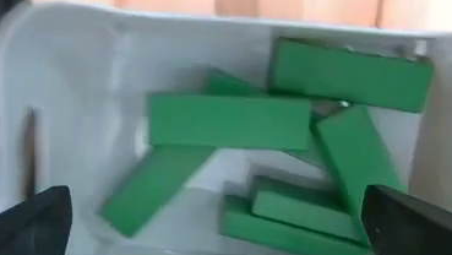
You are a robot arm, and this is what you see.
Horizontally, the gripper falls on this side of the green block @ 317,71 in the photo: left
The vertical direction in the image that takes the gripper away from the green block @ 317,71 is down.
